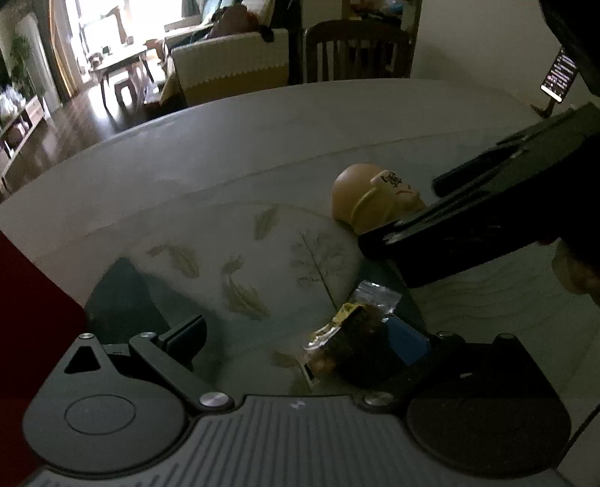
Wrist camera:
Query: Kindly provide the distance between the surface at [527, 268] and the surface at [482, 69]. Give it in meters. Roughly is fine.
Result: Straight line: 0.83 meters.
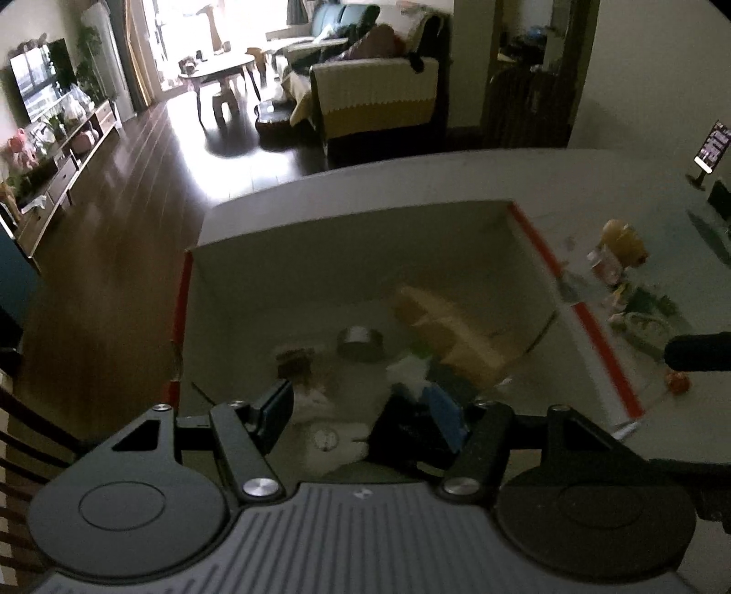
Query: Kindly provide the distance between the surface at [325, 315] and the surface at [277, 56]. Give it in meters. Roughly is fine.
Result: Straight line: 3.17 meters.
